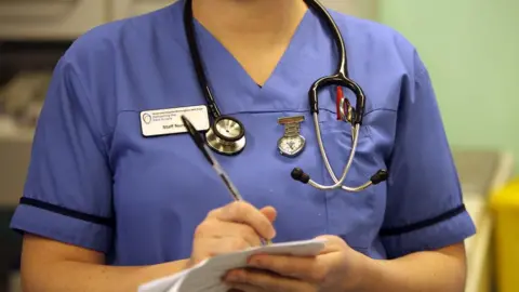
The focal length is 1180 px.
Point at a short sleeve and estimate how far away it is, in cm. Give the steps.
Position in the image: (422, 177)
Opposite edges: (417, 56), (424, 249)
Size in the image = √((424 − 417)² + (249 − 56)²) = 193 px
True size ≈ 20.9 cm
Distance = focal length × true size ÷ size in the image = 1180 × 20.9 ÷ 193 = 127.8 cm
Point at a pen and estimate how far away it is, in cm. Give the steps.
Position in the image: (213, 162)
Opposite edges: (182, 116), (270, 243)
Size in the image = √((270 − 182)² + (243 − 116)²) = 155 px
True size ≈ 15.5 cm
Distance = focal length × true size ÷ size in the image = 1180 × 15.5 ÷ 155 = 118.0 cm
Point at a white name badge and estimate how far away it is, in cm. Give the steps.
Position in the image: (173, 120)
Opposite edges: (141, 124), (208, 116)
Size in the image = √((208 − 141)² + (124 − 116)²) = 67 px
True size ≈ 6.9 cm
Distance = focal length × true size ÷ size in the image = 1180 × 6.9 ÷ 67 = 121.5 cm
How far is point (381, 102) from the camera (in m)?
1.26
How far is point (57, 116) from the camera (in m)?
1.21
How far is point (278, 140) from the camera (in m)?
1.21
